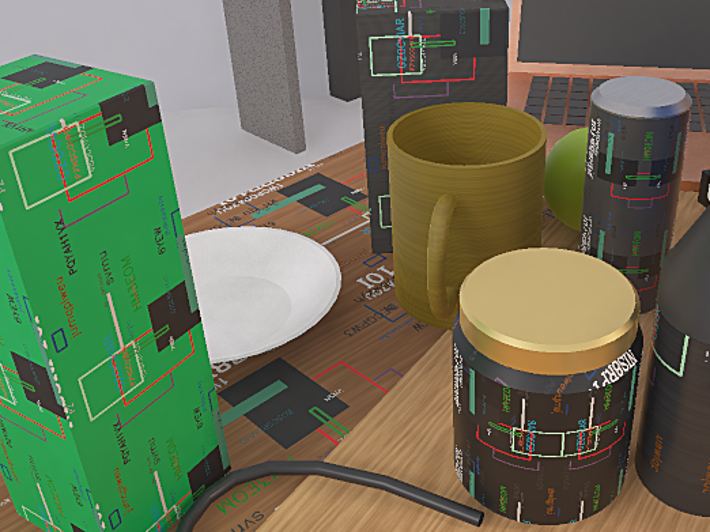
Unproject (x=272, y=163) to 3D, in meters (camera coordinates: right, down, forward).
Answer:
(-0.228, -0.286, 2.393)

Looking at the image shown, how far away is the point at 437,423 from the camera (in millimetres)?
436

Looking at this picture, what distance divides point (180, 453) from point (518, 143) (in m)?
0.265

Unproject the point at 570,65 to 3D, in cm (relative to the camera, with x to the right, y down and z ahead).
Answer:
(20.9, -19.4, 80.7)

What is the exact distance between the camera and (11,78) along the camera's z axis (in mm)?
326

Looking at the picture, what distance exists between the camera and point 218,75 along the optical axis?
272.1 centimetres

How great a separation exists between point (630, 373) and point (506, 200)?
143 mm

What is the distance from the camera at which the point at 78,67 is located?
13.08 inches

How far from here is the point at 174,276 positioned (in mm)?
353

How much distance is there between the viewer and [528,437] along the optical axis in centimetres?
34.4

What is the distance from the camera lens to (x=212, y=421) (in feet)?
1.313

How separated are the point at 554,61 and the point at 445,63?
344mm

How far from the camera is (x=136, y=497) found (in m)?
0.371
